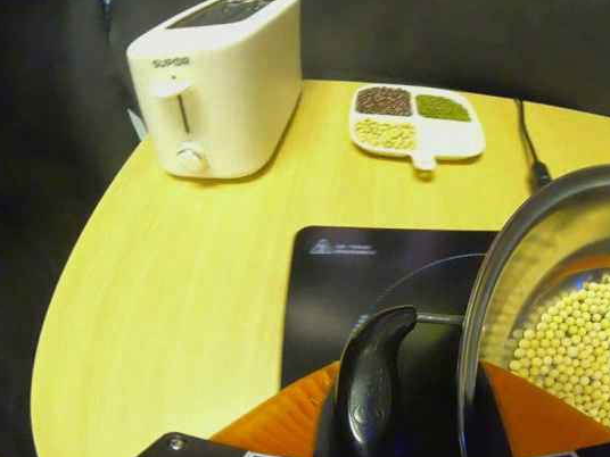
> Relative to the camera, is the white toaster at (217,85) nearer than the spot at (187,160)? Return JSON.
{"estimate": true}
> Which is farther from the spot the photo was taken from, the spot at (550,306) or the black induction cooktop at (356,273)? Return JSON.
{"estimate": "black induction cooktop at (356,273)"}
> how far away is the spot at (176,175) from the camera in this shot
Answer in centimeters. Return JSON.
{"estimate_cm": 36.2}
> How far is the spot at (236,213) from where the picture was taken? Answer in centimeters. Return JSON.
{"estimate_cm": 32.6}
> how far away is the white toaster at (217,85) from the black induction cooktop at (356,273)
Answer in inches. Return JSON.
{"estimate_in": 7.4}
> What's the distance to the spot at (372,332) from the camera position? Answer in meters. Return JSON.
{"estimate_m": 0.126}
